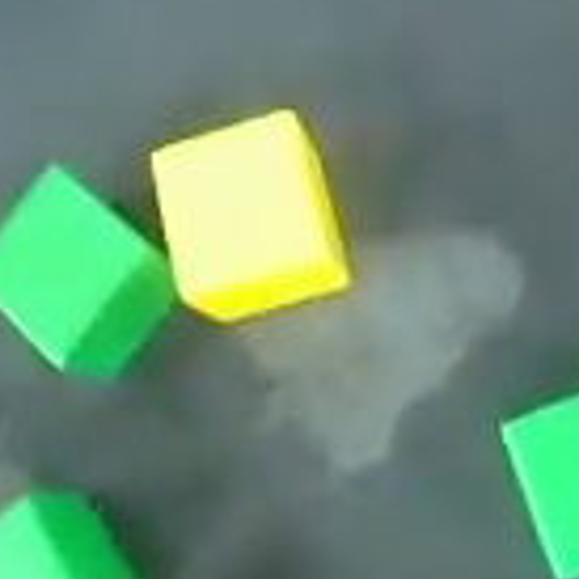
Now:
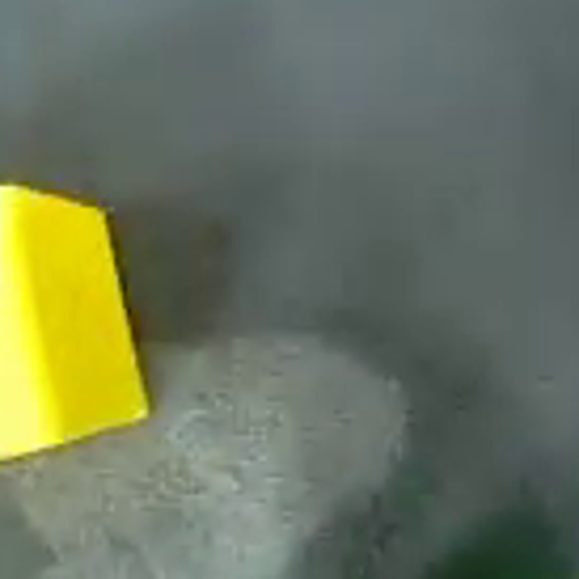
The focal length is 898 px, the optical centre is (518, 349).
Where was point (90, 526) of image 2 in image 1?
[304, 362]
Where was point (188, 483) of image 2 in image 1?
[377, 331]
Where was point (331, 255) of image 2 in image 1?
[470, 183]
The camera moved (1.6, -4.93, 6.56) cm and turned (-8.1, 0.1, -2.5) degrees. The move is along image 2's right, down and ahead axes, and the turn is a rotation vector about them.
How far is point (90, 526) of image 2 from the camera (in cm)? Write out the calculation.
Match in image 1: (304, 362)
Lens distortion: too large to triangulate
Depth by eye ≈ 11.3 cm
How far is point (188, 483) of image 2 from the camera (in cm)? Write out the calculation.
Match in image 1: (377, 331)
Lens distortion: too large to triangulate
Depth by eye ≈ 11.4 cm
